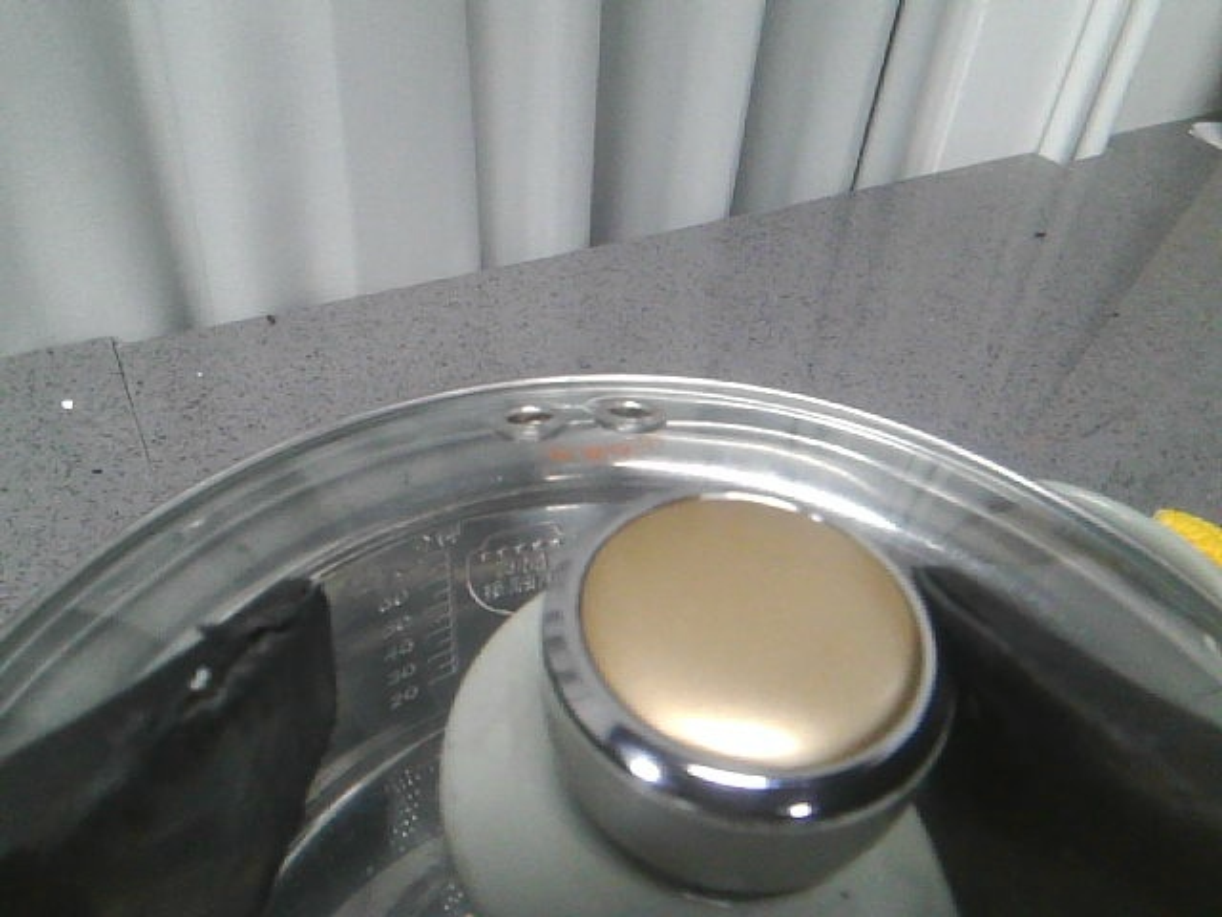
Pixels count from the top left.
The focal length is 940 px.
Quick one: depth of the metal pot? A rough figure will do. 8 cm
